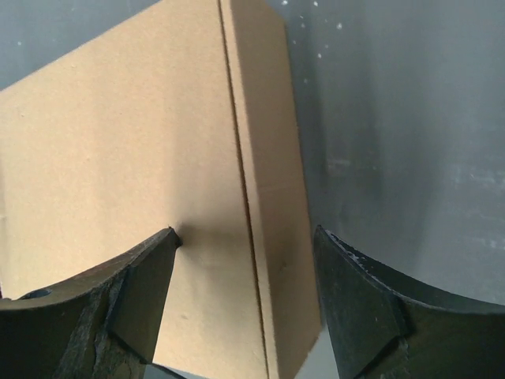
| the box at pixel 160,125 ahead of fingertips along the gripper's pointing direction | 0.038 metres |
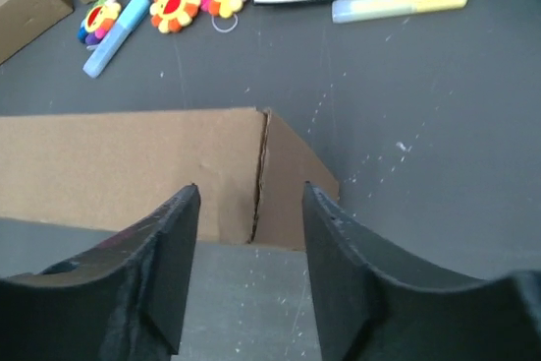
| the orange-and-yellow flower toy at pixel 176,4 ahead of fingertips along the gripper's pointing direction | 0.322 metres |
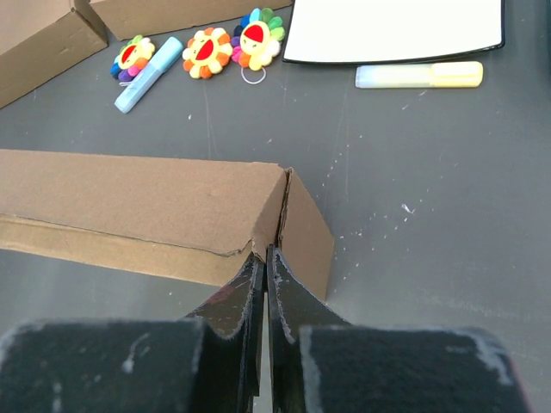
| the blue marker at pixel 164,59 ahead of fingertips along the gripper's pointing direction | 0.344 metres |
